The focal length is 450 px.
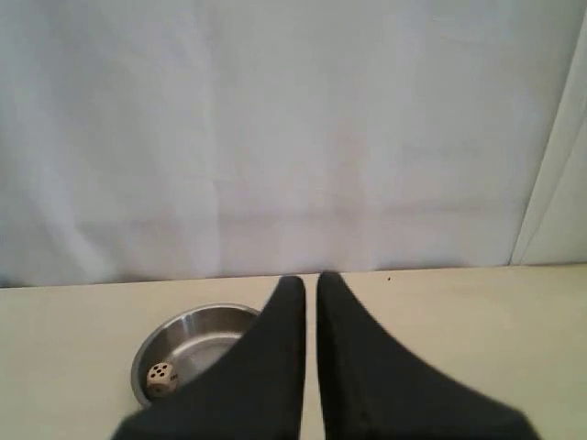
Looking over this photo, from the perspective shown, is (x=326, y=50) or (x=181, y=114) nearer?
(x=326, y=50)

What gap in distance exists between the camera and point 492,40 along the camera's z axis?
22.33 inches

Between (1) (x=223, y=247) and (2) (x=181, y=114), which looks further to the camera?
(1) (x=223, y=247)

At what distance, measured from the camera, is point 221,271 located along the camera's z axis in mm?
766

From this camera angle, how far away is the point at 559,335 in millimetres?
599

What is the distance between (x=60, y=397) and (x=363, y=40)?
1.916ft

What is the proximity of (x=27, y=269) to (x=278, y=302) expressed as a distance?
32.27 inches

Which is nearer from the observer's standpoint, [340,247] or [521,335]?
[521,335]

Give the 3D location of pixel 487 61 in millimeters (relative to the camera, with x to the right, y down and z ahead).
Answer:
(247, -179, 580)

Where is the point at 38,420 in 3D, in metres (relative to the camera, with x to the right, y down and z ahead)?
(-0.299, 0.256, 0.536)

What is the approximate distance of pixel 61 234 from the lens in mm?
739

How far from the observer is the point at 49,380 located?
0.59 meters

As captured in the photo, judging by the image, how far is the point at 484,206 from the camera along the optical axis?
685mm

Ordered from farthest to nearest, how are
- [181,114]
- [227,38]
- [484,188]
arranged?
1. [484,188]
2. [181,114]
3. [227,38]

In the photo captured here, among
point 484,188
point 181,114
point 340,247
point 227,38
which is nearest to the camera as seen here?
point 227,38

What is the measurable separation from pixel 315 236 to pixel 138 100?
330mm

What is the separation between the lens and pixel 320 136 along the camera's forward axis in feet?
2.09

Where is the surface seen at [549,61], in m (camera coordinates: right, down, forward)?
(0.325, -0.178, 0.577)

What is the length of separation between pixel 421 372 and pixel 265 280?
2.253ft

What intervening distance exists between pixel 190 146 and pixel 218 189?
78mm

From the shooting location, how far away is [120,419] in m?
0.53

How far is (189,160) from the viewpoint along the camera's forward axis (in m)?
0.66

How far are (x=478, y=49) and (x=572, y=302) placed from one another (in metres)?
0.38
